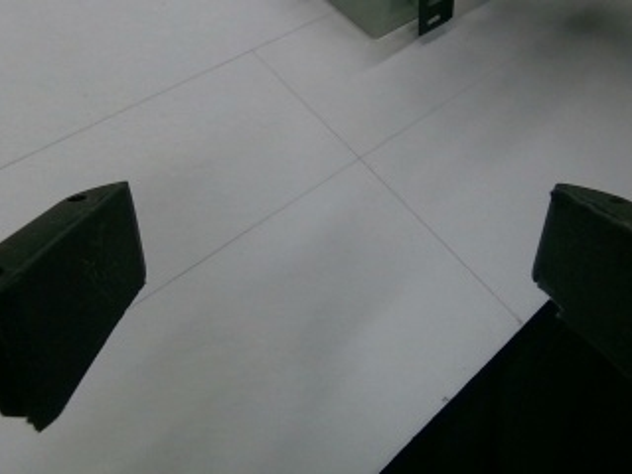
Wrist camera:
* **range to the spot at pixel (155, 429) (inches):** 5.9
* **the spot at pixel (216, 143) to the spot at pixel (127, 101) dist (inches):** 2.1
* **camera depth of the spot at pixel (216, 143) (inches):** 8.2
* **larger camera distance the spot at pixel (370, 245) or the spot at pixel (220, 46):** spot at pixel (220, 46)
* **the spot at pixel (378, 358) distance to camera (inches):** 6.7
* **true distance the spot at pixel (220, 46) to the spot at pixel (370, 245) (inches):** 5.7
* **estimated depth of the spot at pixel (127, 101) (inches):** 8.5
